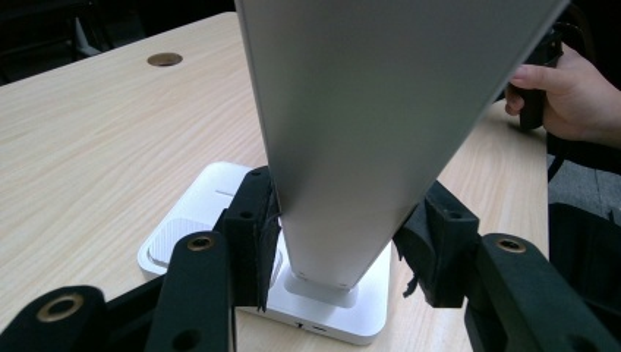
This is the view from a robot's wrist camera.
**Question:** How far is the spot at (341,206) from where the picture was taken?
**Answer:** 85 mm

**Question:** How far is the spot at (415,232) from where the picture was taken?
**Answer:** 85 mm

**Question:** How far is the spot at (441,91) from where the picture was taken?
**Answer:** 48 mm

**Question:** How far is the spot at (107,184) from where the picture was taken?
**Answer:** 280 mm

**Question:** How far is the spot at (240,154) from where the picture was taken?
**Answer:** 327 mm

**Question:** How far is the spot at (300,317) from where the picture was taken?
**Answer:** 192 mm

**Question:** Quick sanity check: the spot at (255,201) more than 200 mm out from the camera?
**Answer:** No

**Question:** The spot at (107,184) to the spot at (240,154), how far?
**Answer:** 122 mm

